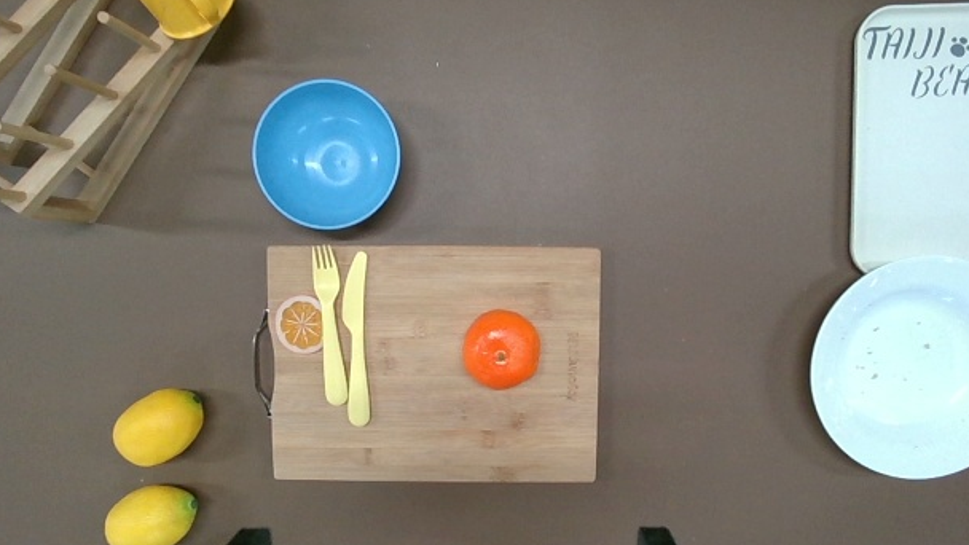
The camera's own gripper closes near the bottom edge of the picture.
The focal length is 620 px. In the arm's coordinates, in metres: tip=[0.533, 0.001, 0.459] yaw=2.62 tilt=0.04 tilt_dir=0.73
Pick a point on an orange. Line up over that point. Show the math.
Orange: at (502, 340)
Where the gripper would land: (489, 323)
Offset right in the picture ~ 0.012 m
Offset up in the picture ~ -0.015 m
Picture right, in the arm's axes = (cos(yaw), sin(yaw)) = (cos(2.62), sin(2.62)) = (-0.867, 0.498)
Picture up, in the arm's axes = (-sin(yaw), cos(yaw)) = (-0.498, -0.867)
Move = offset right * picture right + offset up * picture up = 0.012 * (-0.867, 0.498) + (-0.015) * (-0.498, -0.867) = (-0.003, 0.019) m
New position = tip + move = (0.533, 0.001) + (-0.003, 0.019) = (0.530, 0.020) m
Distance to move = sqrt((-0.003)**2 + 0.019**2) = 0.019 m
Lined up to begin with (within 0.02 m)? 0.019 < 0.02, so yes
